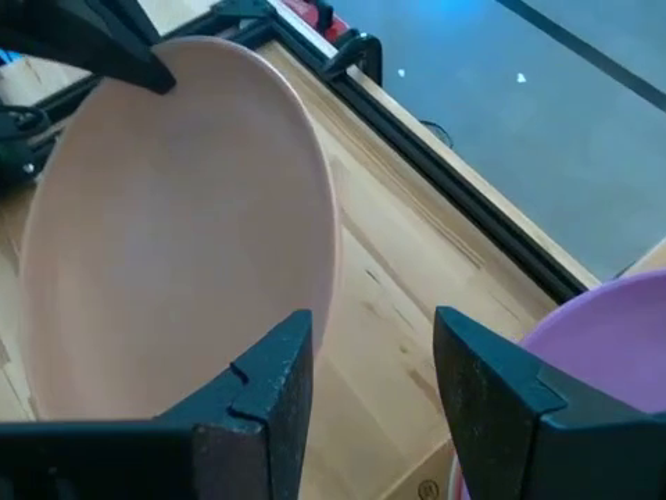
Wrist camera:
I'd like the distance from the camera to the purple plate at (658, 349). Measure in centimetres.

17.8 centimetres.

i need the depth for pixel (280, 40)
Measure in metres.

0.548 metres.

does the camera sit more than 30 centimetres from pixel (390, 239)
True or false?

True.

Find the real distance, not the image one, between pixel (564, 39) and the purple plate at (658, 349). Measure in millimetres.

1916 millimetres.

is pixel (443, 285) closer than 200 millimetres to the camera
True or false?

False.

